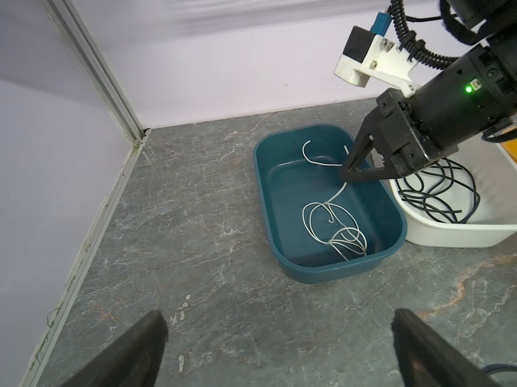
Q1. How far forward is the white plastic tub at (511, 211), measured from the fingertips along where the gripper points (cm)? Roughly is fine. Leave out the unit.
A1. 19

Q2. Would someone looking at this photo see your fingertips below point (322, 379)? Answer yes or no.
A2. no

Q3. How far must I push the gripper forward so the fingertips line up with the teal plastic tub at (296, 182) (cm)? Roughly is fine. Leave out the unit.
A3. 31

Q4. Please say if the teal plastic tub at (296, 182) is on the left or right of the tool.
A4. right

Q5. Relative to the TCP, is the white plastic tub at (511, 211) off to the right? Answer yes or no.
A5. yes

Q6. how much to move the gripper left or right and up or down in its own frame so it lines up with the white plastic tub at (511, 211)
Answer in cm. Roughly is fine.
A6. right: 31 / down: 6

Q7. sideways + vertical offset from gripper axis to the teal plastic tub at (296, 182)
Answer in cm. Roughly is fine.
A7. right: 4 / down: 8

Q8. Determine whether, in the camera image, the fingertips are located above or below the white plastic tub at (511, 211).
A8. below

